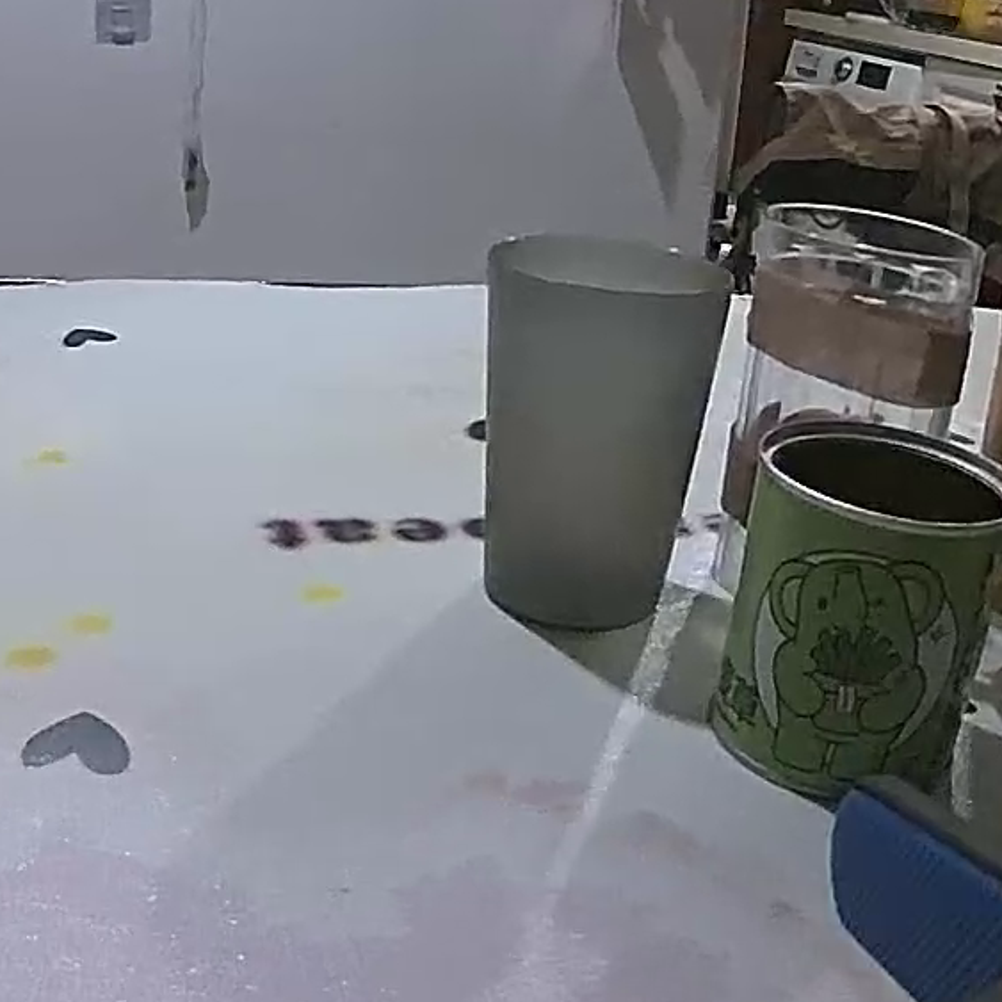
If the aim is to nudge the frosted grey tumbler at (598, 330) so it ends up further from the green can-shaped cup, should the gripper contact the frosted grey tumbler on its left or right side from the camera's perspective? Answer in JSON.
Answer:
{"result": "right"}
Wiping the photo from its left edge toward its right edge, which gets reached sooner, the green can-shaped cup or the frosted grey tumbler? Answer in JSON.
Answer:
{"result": "the frosted grey tumbler"}
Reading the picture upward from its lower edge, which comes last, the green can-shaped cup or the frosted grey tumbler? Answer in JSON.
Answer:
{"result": "the frosted grey tumbler"}
